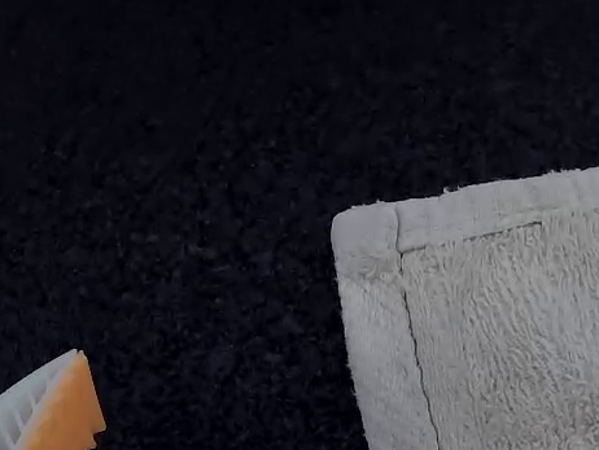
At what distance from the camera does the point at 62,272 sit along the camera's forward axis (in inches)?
5.77

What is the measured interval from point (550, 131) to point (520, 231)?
0.089ft

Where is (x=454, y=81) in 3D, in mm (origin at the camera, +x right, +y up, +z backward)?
(35, 33, -159)

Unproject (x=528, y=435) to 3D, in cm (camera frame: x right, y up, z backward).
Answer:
(4.4, -4.1, -12.8)

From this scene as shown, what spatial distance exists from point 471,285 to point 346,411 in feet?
0.115

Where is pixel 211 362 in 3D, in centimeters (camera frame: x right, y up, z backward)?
(-1.8, -2.7, -13.7)

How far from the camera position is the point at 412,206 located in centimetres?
14.5

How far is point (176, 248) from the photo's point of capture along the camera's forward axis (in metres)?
0.147

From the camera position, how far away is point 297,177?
0.152 metres

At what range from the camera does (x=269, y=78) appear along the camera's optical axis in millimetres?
162

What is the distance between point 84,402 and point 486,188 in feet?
0.300

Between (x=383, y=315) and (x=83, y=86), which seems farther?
(x=83, y=86)

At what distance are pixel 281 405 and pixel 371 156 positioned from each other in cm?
5.6

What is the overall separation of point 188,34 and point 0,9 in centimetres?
6.3

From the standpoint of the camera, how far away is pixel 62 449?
0.108m

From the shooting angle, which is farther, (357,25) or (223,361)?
(357,25)

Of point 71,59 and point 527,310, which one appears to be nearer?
point 527,310

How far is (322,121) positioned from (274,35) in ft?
0.090

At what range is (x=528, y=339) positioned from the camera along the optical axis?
13.5cm

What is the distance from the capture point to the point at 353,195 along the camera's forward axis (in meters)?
0.150

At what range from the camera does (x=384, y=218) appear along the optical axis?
0.144m
